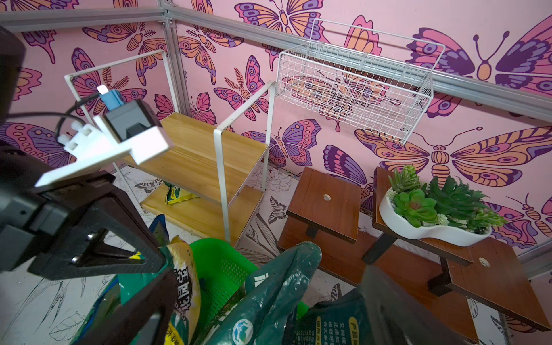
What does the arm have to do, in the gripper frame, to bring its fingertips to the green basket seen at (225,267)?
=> left by 10.6cm, then down by 29.1cm, then forward by 23.3cm
